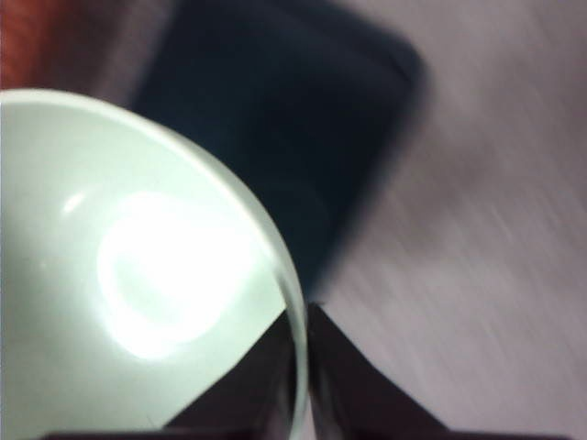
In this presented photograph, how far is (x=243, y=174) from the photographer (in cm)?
25.5

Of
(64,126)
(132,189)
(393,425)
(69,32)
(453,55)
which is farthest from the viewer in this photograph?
(69,32)

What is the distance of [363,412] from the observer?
7.1cm

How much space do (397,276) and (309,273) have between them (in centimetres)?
5.4

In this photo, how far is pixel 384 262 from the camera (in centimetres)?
25.3

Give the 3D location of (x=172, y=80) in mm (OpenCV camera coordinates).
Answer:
(-79, -85, 255)

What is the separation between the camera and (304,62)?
0.246 meters

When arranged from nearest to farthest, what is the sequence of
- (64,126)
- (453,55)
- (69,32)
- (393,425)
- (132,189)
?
(393,425), (64,126), (132,189), (453,55), (69,32)

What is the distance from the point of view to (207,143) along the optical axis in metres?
0.256

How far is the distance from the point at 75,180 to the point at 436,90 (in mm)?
196

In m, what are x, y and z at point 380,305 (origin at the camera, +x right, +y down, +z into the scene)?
(0.048, 0.053, 0.255)

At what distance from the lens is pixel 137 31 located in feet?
0.838

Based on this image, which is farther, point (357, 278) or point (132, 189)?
point (357, 278)

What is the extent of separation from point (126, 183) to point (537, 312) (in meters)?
0.234

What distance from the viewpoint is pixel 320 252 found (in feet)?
0.825

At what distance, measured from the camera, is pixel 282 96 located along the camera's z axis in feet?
0.817

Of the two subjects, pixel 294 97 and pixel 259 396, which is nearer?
pixel 259 396

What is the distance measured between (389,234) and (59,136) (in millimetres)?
181

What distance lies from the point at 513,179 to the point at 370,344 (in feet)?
0.426

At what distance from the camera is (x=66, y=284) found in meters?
0.153

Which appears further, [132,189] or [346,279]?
[346,279]

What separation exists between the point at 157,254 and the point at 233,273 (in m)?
0.030

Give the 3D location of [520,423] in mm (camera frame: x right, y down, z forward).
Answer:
(132, 123, 251)
